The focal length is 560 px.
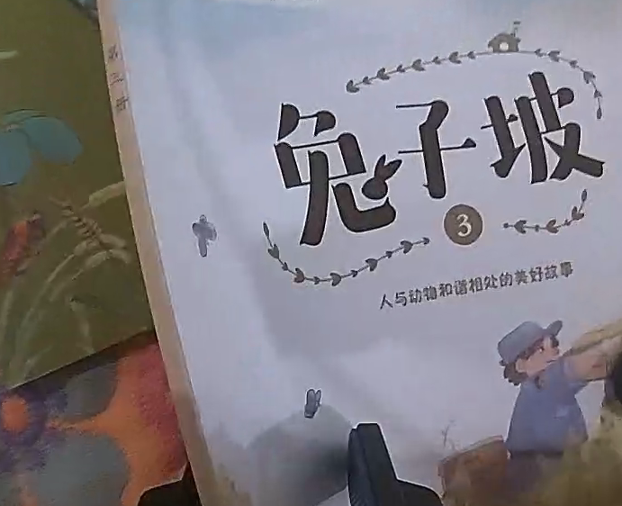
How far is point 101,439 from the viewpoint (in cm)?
11.4

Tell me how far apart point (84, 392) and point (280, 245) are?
0.182 ft

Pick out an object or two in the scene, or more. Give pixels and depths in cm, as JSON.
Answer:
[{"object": "pale blue picture book", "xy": [415, 203], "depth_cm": 13.5}]

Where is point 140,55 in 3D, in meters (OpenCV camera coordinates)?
(-0.035, -0.042, 0.108)

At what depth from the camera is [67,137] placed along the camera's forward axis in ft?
0.396

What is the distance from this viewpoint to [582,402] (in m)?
0.134

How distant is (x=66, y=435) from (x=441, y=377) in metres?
0.091

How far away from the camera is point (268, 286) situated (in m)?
0.116

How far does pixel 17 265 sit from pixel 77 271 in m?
0.014

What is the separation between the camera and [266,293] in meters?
0.115

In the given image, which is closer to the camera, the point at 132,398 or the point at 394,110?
the point at 132,398

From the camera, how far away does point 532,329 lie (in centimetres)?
13.7

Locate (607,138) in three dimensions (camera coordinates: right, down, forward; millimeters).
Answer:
(84, -34, 140)

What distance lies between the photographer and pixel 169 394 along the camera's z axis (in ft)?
0.402

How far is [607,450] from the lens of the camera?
5.22 inches

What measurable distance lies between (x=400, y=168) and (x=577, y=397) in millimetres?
78

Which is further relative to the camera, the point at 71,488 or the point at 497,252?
the point at 497,252
